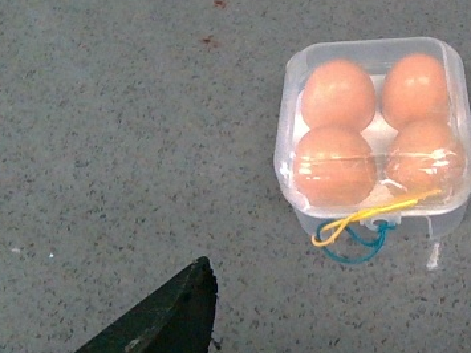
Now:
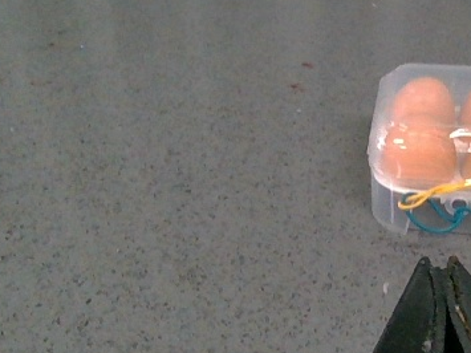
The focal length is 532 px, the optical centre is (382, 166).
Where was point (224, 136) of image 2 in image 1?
[135, 129]
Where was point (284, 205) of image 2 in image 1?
[205, 221]
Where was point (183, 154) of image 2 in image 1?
[92, 164]
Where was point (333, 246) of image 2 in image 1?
[259, 270]
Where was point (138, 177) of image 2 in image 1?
[48, 204]
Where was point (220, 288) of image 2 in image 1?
hidden
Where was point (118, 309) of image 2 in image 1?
out of view
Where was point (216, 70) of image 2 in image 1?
[118, 28]
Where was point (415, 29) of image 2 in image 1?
out of view
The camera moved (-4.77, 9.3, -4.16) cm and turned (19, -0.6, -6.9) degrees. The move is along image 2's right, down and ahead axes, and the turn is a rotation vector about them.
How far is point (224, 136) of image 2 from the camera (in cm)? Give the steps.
Same point in image 1: (135, 129)
Lens distortion: small
With the camera's turn undone = (135, 129) rotated by (-19, 0.6, 6.9) degrees = (132, 278)
Parallax in y = 278 − 136 = 142 px
Pixels from centre = 278 − 166 = 112 px
Depth = (focal length × move down − pixels from centre × move ahead) ÷ parallax = (532 × 9.3 − 112 × (-4.16)) ÷ 142 = (4947.6 − (-465.92)) ÷ 142 = 5413.52 ÷ 142 = 38.1 cm
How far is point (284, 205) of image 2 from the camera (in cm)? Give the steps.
Same point in image 1: (205, 221)
Lens distortion: small
With the camera's turn undone = (205, 221) rotated by (-19, 0.6, 6.9) degrees = (179, 387)
Parallax in y = 387 − 205 = 182 px
Pixels from centre = 387 − 166 = 221 px
Depth = (focal length × move down − pixels from centre × move ahead) ÷ parallax = (532 × 9.3 − 221 × (-4.16)) ÷ 182 = (4947.6 − (-919.36)) ÷ 182 = 5866.96 ÷ 182 = 32.2 cm
